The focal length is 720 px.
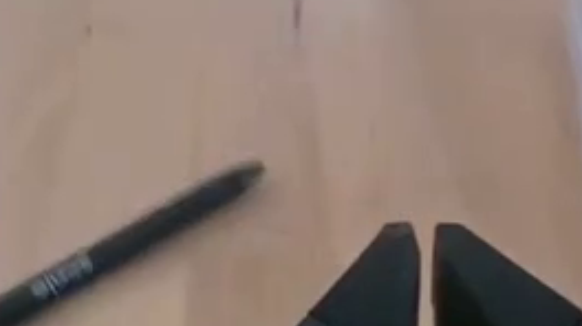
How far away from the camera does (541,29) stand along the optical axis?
31.2 centimetres

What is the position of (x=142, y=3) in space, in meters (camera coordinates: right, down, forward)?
(-0.065, -0.071, 0.322)

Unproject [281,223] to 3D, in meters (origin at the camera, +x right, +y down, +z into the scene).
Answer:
(-0.003, 0.020, 0.245)

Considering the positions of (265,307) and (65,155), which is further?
(65,155)

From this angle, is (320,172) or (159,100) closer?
(320,172)

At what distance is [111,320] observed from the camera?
0.22 m

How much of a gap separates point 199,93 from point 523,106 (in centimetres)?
12.9

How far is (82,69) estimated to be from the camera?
11.58 inches

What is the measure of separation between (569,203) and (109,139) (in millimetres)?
169

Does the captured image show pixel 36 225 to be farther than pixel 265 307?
Yes

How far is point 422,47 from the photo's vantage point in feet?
1.00

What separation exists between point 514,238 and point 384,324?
17.9 cm

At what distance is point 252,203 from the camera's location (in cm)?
25.0

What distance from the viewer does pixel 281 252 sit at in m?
0.24

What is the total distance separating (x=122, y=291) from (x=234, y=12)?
0.14m

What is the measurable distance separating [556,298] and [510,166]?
7.42 inches

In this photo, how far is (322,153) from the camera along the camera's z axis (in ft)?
0.87

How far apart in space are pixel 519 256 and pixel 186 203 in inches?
4.44

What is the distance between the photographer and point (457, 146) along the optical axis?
0.875 feet

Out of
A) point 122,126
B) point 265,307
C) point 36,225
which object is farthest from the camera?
point 122,126

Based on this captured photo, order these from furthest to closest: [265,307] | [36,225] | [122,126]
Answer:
[122,126]
[36,225]
[265,307]

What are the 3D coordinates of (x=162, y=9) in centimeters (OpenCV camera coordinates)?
(-5.6, -6.7, 31.8)

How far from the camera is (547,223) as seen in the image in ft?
0.80
